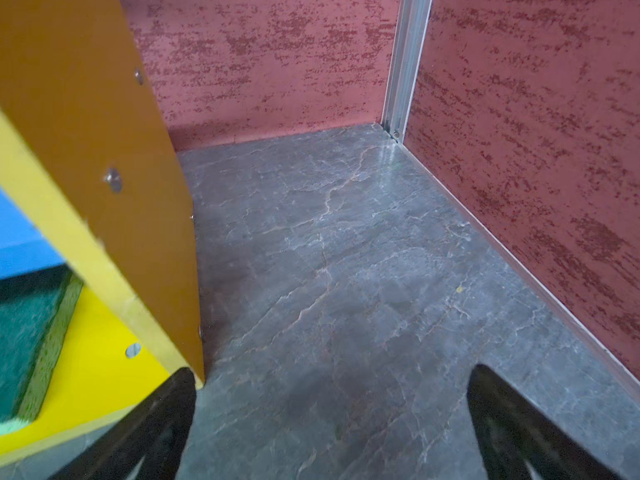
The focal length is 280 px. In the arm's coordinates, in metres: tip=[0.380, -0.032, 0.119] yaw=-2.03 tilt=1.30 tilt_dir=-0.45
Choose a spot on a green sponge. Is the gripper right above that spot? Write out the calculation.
Green sponge: at (1, 330)
Where the gripper would land: (325, 457)
Gap right in the picture ≈ -0.211 m
Gap up in the picture ≈ 0.056 m
Picture right, in the arm's axes = (cos(yaw), sin(yaw)) = (cos(-2.03), sin(-2.03)) = (-0.443, -0.896)
Picture up, in the arm's axes = (-sin(yaw), cos(yaw)) = (0.896, -0.443)
Move = gap right * picture right + gap up * picture up = -0.211 * (-0.443, -0.896) + 0.056 * (0.896, -0.443) = (0.144, 0.164) m
New position = tip + move = (0.380, -0.032) + (0.144, 0.164) = (0.524, 0.132) m
Length of the move = sqrt(0.144^2 + 0.164^2) = 0.218 m
Lined up (within 0.02 m)? 0.218 >= 0.02, so no
